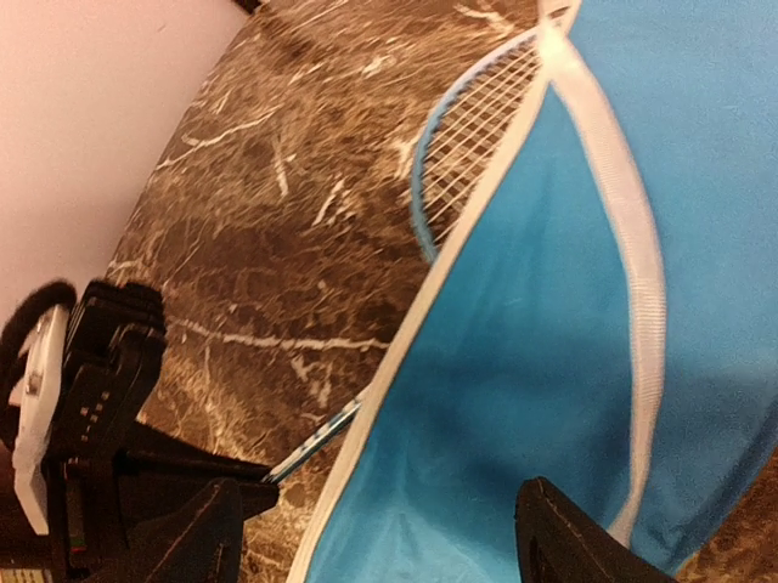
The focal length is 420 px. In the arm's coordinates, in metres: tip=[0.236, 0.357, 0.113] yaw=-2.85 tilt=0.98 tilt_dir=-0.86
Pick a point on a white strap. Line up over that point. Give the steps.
White strap: at (625, 201)
Where the gripper would land: (476, 485)
Gap right in the image ≈ 0.081 m
Gap up in the image ≈ 0.110 m
Image right, in the arm's axes = (cos(yaw), sin(yaw)) = (cos(-2.85), sin(-2.85)) = (-0.958, -0.287)
Image up, in the arm's axes = (-sin(yaw), cos(yaw)) = (0.287, -0.958)
Move = gap right × image right + gap up × image up = 0.081 × (-0.958, -0.287) + 0.110 × (0.287, -0.958) = (-0.046, -0.129) m
Goal = tip + move = (0.236, 0.357) + (-0.046, -0.129) = (0.190, 0.228) m
Distance to move = √((-0.046)² + (-0.129)²) = 0.137 m
Lined up before the move (within 0.02 m)? 0.137 ≥ 0.02, so no
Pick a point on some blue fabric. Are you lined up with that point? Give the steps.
Blue fabric: at (508, 394)
Where the gripper would land: (476, 485)
Gap right in the image ≈ 0.016 m
Gap up in the image ≈ 0.036 m
Image right, in the arm's axes = (cos(yaw), sin(yaw)) = (cos(-2.85), sin(-2.85)) = (-0.958, -0.287)
Image up, in the arm's axes = (-sin(yaw), cos(yaw)) = (0.287, -0.958)
Move = gap right × image right + gap up × image up = 0.016 × (-0.958, -0.287) + 0.036 × (0.287, -0.958) = (-0.005, -0.039) m
Goal = tip + move = (0.236, 0.357) + (-0.005, -0.039) = (0.231, 0.318) m
Distance to move = √((-0.005)² + (-0.039)²) = 0.039 m
Lined up (within 0.02 m)? 0.039 ≥ 0.02, so no
